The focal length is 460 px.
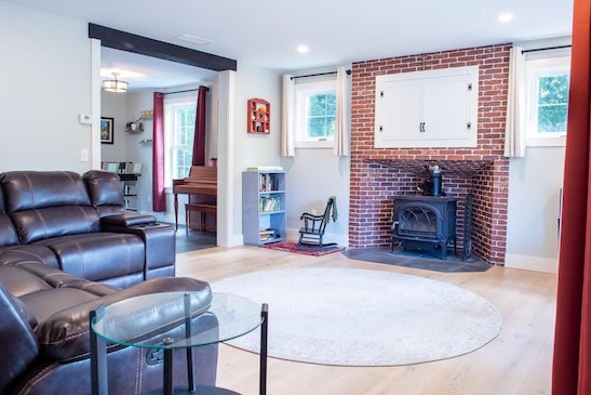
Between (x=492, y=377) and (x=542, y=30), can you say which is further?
(x=542, y=30)

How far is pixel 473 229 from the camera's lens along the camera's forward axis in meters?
5.65

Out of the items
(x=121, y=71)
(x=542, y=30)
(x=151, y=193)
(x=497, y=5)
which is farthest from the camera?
(x=151, y=193)

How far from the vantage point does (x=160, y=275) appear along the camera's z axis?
3814mm

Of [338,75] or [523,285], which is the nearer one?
[523,285]

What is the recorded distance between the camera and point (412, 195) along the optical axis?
6017mm

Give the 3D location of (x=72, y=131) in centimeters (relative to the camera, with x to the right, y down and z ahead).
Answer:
(-208, -62, 427)

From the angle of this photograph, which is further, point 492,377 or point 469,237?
point 469,237

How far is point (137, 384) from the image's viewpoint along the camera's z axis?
149 cm

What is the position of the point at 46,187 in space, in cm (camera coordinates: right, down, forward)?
(-199, -8, 367)

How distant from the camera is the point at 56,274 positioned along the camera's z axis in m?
2.50

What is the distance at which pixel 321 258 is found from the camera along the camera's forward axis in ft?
17.5

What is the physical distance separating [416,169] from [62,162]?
4.08 meters

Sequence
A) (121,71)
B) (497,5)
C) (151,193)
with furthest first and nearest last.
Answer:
(151,193) → (121,71) → (497,5)

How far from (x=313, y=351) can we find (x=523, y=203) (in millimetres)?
3297

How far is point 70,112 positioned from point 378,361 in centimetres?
350

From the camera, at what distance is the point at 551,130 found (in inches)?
187

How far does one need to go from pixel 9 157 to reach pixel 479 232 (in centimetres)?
494

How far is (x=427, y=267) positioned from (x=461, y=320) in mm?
1697

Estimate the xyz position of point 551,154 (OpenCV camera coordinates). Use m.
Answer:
(2.60, -0.44, 4.70)

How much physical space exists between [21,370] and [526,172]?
484 centimetres

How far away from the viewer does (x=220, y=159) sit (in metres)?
5.96

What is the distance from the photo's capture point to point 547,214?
4751mm
